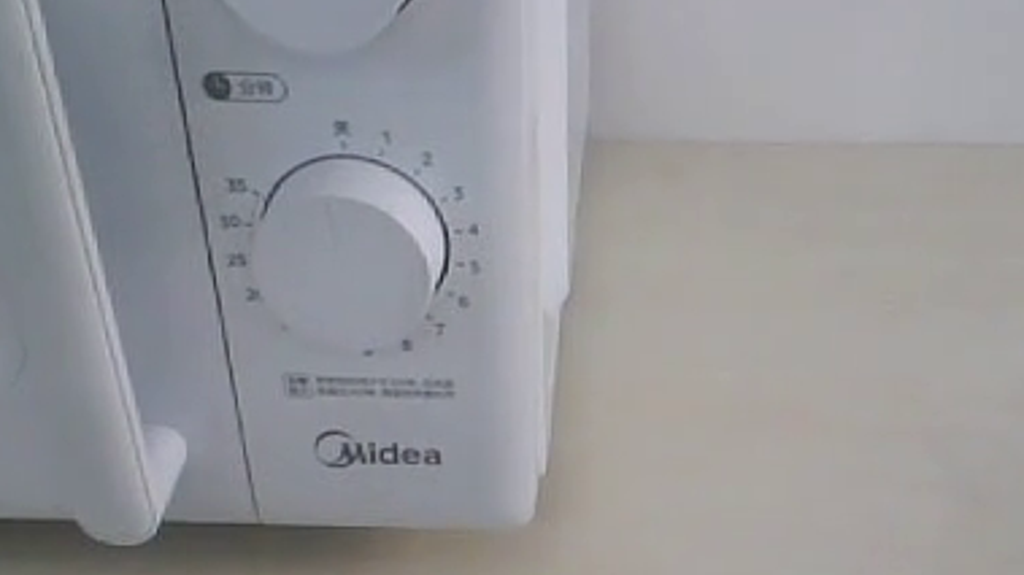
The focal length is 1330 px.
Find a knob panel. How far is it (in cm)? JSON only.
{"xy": [363, 238], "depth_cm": 31.0}
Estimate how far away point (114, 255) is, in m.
0.333
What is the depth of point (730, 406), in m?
0.464
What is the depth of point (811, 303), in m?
0.524
